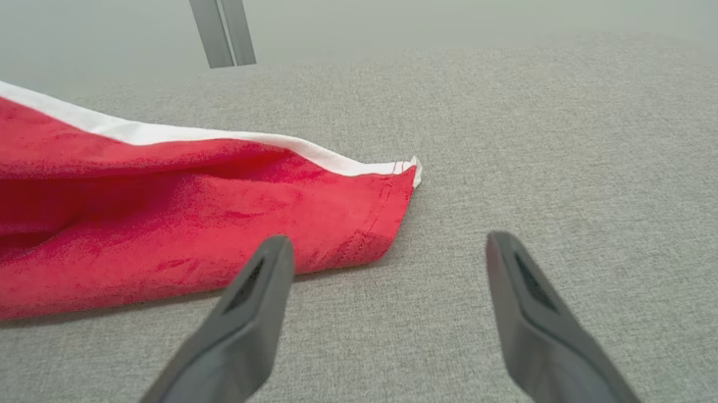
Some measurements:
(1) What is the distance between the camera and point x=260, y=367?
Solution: 8.6 centimetres or so.
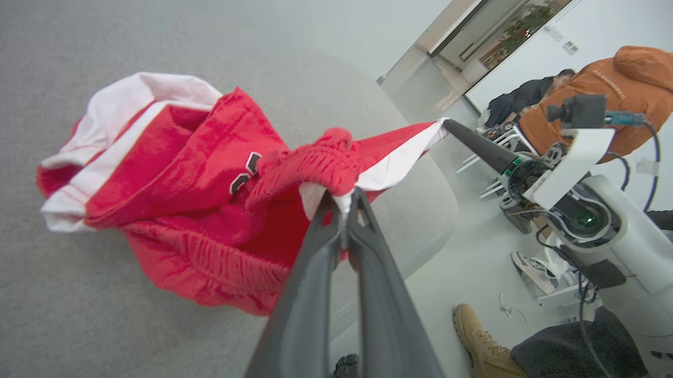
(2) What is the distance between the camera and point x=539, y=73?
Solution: 281.9 centimetres or so.
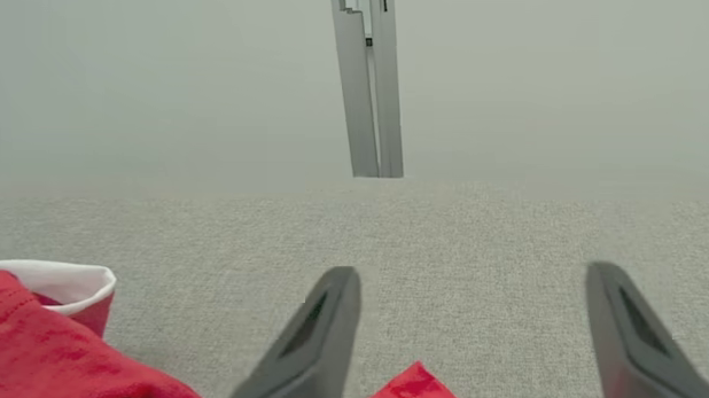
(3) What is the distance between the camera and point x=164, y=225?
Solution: 44.0 centimetres or so.
